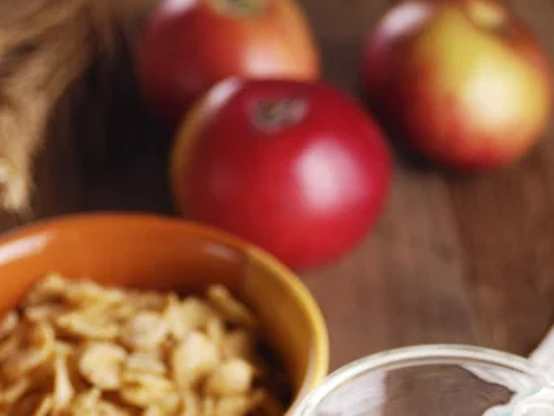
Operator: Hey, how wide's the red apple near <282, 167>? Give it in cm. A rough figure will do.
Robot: Roughly 7 centimetres
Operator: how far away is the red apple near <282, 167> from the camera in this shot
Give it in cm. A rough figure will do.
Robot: Roughly 69 centimetres
